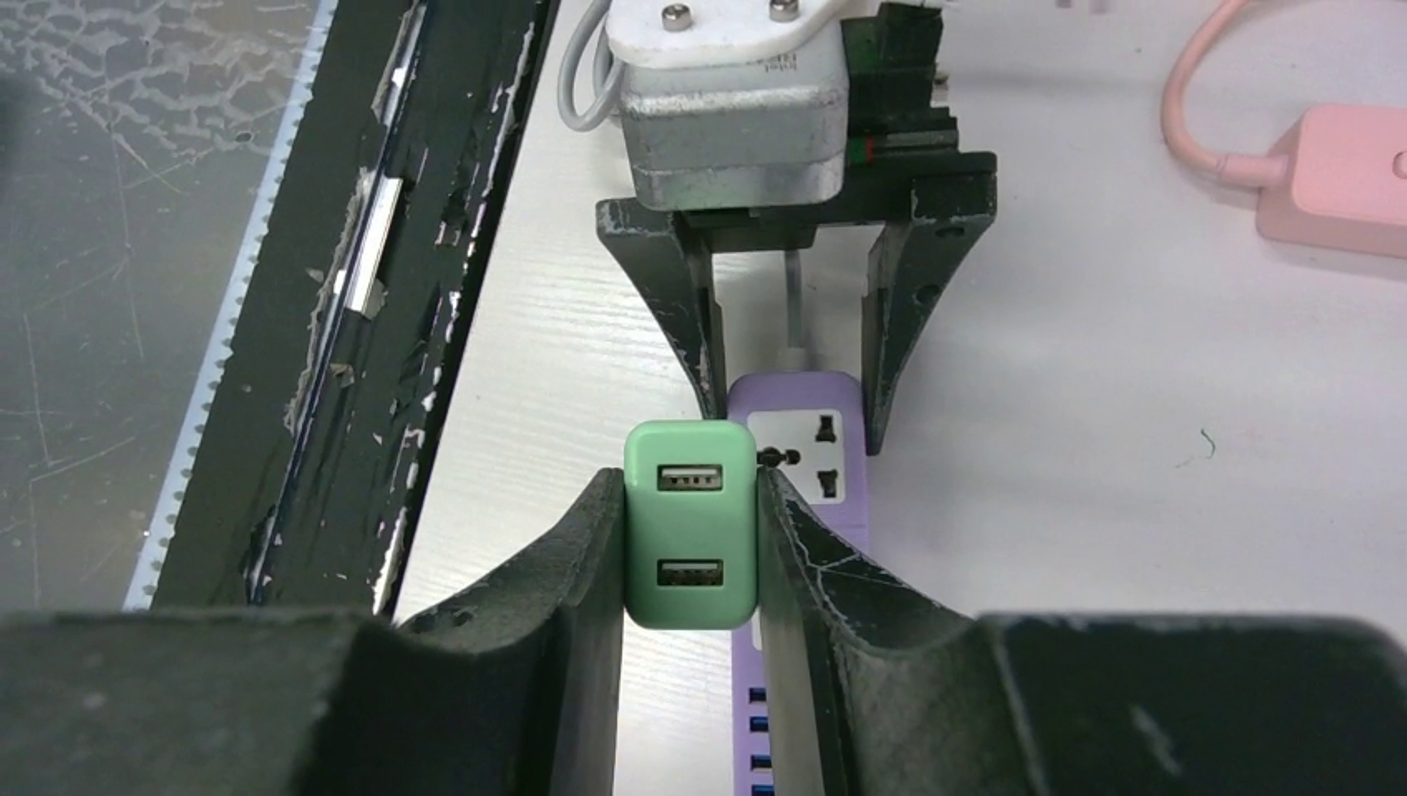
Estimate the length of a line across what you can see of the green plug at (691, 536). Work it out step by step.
Actual size ≈ 4.0 cm
Edge pixels: (691, 420), (691, 629)
Apparent size = 629 - 420 = 209 px
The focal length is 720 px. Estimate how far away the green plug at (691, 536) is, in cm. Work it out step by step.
Distance = focal length * actual size / apparent size = 720 * 4.0 / 209 = 13.8 cm
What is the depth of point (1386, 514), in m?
0.25
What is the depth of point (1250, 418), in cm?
26.4
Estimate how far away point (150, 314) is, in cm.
36.0
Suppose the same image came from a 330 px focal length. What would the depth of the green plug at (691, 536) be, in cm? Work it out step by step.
Distance = focal length * actual size / apparent size = 330 * 4.0 / 209 = 6.3 cm
